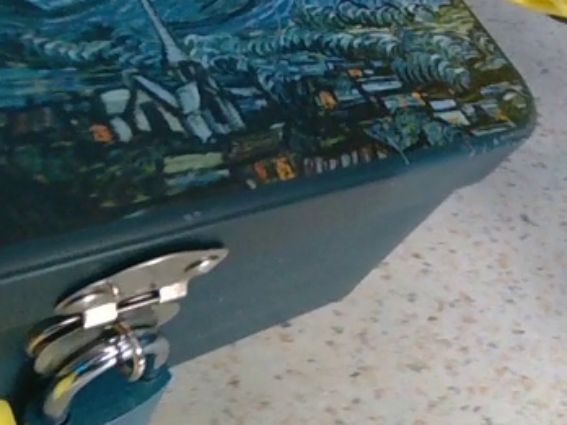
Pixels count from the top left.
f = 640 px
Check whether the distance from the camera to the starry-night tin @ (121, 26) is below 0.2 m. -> Yes
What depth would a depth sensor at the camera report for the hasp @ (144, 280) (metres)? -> 0.082
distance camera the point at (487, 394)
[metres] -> 0.173
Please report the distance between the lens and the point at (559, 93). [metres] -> 0.284
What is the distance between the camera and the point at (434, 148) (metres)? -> 0.100
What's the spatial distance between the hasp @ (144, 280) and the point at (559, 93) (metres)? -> 0.257
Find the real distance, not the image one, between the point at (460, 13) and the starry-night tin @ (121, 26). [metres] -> 0.070
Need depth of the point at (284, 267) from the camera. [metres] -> 0.117
